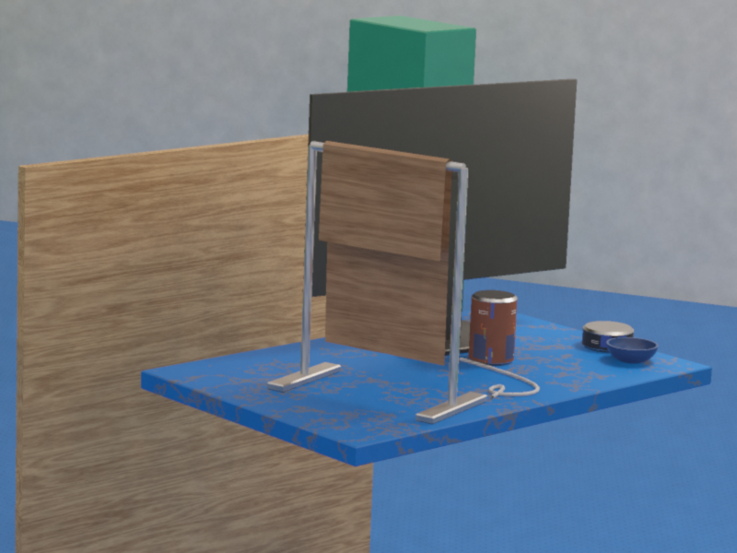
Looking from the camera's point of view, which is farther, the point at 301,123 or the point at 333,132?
the point at 301,123

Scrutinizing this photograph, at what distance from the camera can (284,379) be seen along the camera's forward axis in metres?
3.767

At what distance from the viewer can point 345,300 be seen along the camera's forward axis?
12.331ft

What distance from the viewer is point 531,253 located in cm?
415.2

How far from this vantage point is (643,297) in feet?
24.740

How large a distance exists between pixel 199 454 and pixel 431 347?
2.630 feet

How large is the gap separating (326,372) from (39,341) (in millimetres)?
536

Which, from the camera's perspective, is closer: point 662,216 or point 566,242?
point 566,242

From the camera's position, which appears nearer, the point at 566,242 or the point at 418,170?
the point at 418,170

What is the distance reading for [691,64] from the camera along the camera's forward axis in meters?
7.363

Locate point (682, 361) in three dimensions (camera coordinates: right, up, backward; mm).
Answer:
(514, -140, -4017)

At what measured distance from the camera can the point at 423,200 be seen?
362.3cm

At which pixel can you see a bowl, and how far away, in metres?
(632,349), 3.965 metres

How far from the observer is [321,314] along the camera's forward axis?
449.1 cm

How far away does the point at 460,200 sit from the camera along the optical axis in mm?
3593

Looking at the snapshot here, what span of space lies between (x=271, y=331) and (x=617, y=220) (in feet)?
10.743

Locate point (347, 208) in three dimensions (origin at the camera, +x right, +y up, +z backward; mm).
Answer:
(-31, 102, -3698)

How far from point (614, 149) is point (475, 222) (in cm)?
348.5
